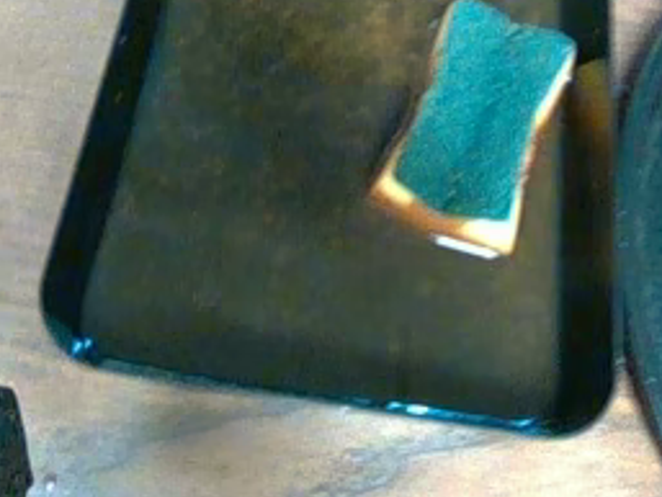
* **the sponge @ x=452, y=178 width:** 4.6 cm.
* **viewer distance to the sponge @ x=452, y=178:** 30.5 cm.
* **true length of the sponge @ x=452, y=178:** 9.0 cm.
